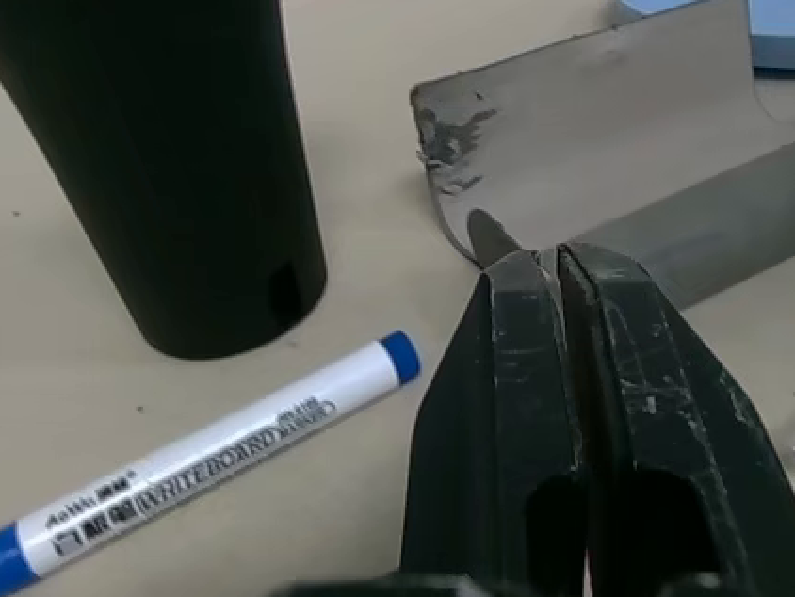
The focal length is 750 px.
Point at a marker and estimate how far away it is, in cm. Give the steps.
Pixel: (27, 550)
Edges: (130, 465), (155, 516)
Span in the image = sqrt((155 - 130)**2 + (516 - 465)**2) = 57 px
Actual span ~ 1.3 cm
Depth = focal length * actual span / span in the image = 750 * 1.3 / 57 = 17.1 cm
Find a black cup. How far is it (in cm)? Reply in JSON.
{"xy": [127, 27], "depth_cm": 16.2}
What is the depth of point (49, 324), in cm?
23.1
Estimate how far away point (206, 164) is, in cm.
18.7
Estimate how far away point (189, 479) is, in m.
0.171
